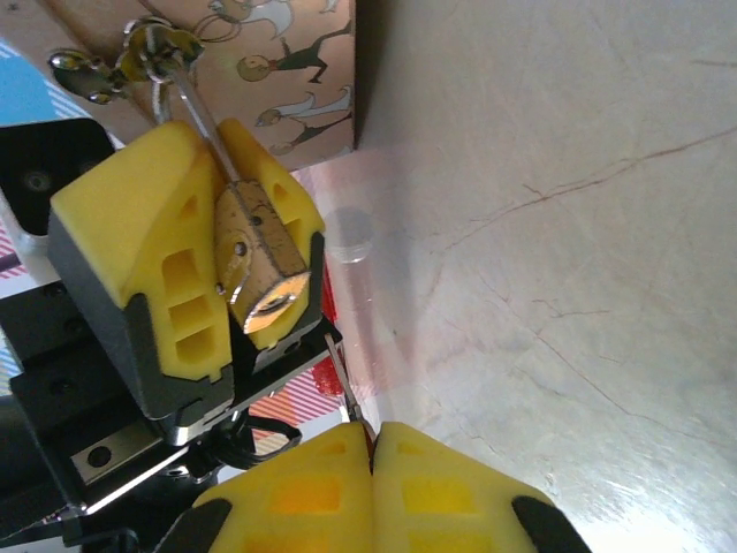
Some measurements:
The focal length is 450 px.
[INFO] estimated depth of the spot at column 388, row 404: 356 millimetres
[INFO] the spot at column 150, row 485 vs the spot at column 470, row 202 closest: the spot at column 470, row 202
[INFO] depth at the spot at column 523, row 83: 99 millimetres
[INFO] Euclidean distance the spot at column 470, row 202 to the spot at column 150, row 485: 183 millimetres
[INFO] depth to the spot at column 372, row 323: 322 millimetres
[INFO] sensor-to-spot at column 121, row 279 distance: 94 millimetres
[INFO] estimated depth of the spot at column 698, row 368: 78 millimetres
